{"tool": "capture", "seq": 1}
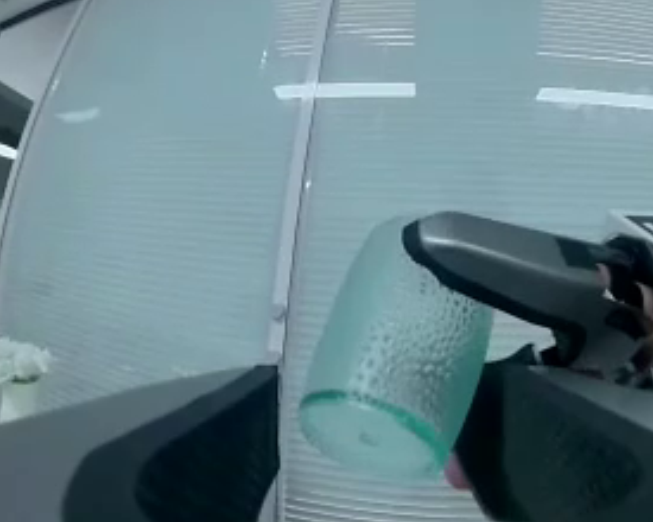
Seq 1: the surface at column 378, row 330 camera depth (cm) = 12.5
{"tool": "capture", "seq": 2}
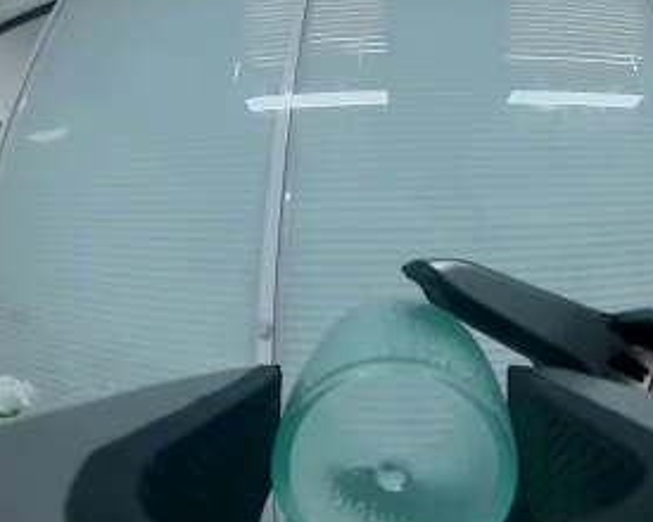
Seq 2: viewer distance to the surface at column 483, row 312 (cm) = 12.4
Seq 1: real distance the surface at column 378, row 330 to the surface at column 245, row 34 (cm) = 104.8
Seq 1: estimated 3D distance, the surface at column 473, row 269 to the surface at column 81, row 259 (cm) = 110.7
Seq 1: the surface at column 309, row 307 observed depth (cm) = 75.3
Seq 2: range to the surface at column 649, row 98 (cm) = 61.0
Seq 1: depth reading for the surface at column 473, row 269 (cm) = 12.4
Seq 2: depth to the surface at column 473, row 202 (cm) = 68.7
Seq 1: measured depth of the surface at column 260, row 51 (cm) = 87.4
